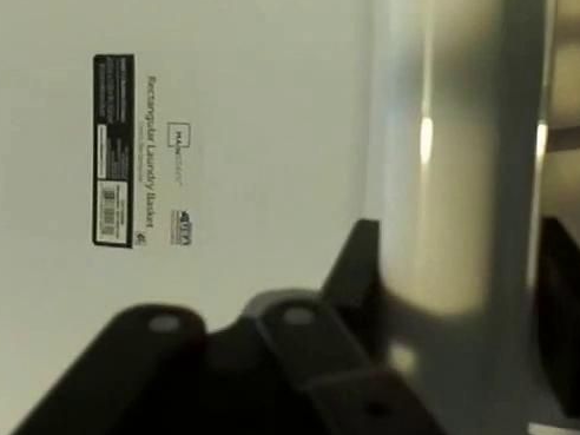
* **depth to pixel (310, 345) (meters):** 0.12
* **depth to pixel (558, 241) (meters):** 0.15
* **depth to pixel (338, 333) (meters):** 0.12
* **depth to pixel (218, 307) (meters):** 0.29
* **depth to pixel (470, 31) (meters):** 0.13
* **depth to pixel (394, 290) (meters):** 0.14
